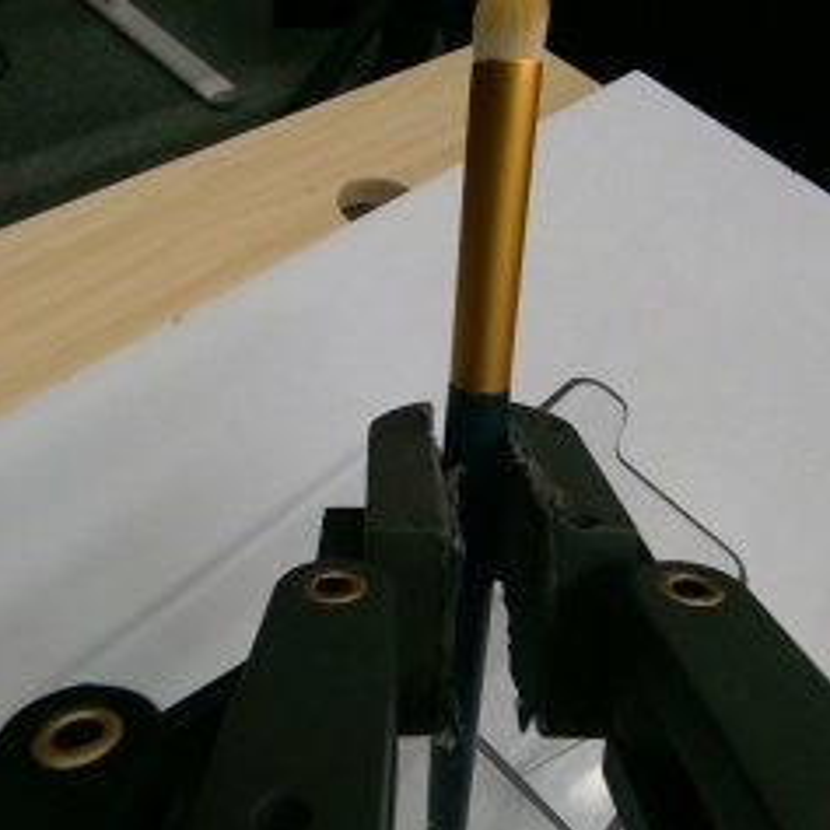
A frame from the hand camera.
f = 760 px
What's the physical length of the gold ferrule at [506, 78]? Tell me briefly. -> It comes to about 38 millimeters.
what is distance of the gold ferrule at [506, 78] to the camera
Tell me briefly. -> 85 millimeters from the camera.
